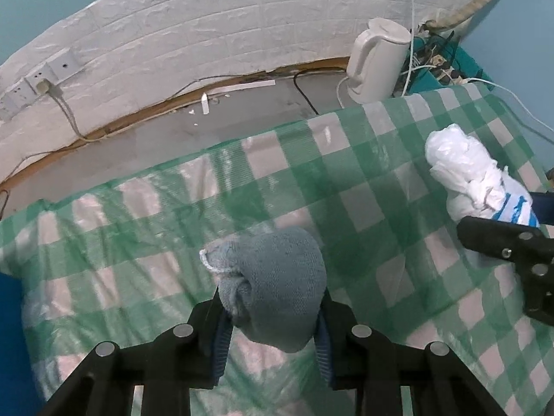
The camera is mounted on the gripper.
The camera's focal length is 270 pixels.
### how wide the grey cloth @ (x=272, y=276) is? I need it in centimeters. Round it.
I'd put it at 4cm.

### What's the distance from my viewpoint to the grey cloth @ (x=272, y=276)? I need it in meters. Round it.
Looks like 0.09m.

